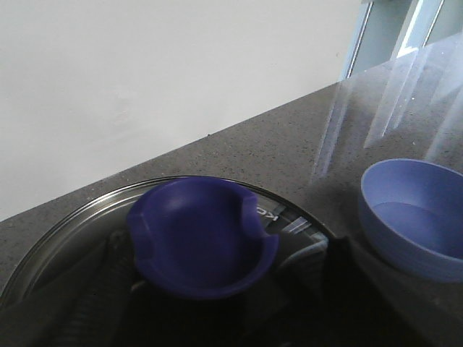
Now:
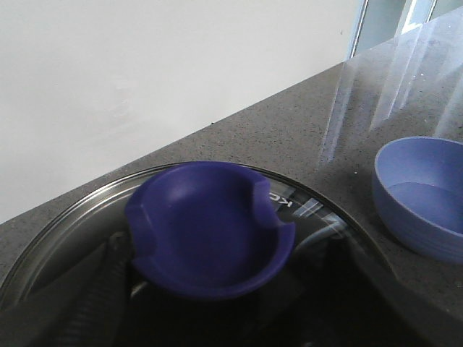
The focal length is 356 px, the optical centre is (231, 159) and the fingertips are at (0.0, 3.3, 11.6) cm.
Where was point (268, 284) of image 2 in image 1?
[252, 289]
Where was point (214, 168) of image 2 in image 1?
[208, 183]
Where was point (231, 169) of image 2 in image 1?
[223, 185]
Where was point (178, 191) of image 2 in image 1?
[175, 203]
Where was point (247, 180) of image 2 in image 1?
[236, 195]
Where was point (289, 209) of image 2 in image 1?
[278, 225]
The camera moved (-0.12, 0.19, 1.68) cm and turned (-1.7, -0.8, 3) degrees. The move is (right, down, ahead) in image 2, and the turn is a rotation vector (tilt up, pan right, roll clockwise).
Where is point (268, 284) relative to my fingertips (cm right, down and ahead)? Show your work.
Match in image 1: (252, 289)
Lens distortion: small, but the shift is too small to rely on once the turn is undone
Depth ≈ 13.7 cm
Right of the camera = (x - centre x) · depth / focal length = (268 - 231) · 13.7 / 356 = 1.4 cm
Down from the camera = (y - centre y) · depth / focal length = (284 - 159) · 13.7 / 356 = 4.8 cm
From the fingertips = (right, down, depth) - fingertips = (1.4, 4.8, 13.7) - (0.0, 3.3, 11.6) = (1.4, 1.5, 2.1) cm
If I closed now, would that point be between the fingertips? no
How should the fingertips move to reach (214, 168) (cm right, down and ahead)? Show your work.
Match in image 1: (208, 183)
Lens distortion: small
With the camera's turn undone = (208, 183) rotated by (1.7, 0.8, -3) degrees = (214, 173)
Disparity in y = 173 - 168 = 5 px, too small to triangulate
Depth ≈ 14.3 cm
Right of the camera = (x - centre x) · depth / focal length = (214 - 231) · 14.3 / 356 = -0.7 cm
Down from the camera = (y - centre y) · depth / focal length = (168 - 159) · 14.3 / 356 = 0.4 cm
From the fingertips = (right, down, depth) - fingertips = (-0.7, 0.4, 14.3) - (0.0, 3.3, 11.6) = (-0.7, -2.9, 2.7) cm
If I closed now, would that point be between the fingertips? no
